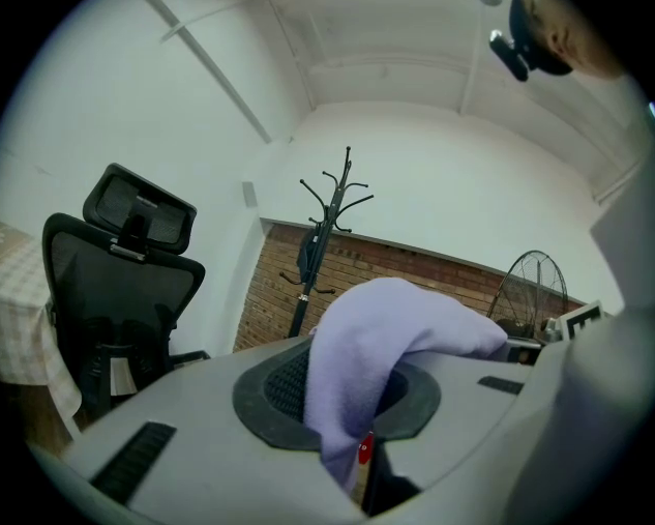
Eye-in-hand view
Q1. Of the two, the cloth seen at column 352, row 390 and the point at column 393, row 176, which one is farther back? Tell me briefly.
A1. Probably the point at column 393, row 176.

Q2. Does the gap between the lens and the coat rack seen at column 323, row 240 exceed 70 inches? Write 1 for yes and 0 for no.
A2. 0

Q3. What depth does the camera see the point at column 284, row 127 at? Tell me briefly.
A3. About 48.5 inches.

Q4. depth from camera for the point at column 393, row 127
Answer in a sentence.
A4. I'd estimate 42.3 inches.

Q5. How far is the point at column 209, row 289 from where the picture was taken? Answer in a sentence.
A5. Its depth is about 42.1 inches.

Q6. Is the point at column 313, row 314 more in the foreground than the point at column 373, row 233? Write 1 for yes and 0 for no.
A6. 0

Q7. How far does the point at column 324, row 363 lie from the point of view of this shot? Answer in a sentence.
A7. The depth is 3.1 inches.

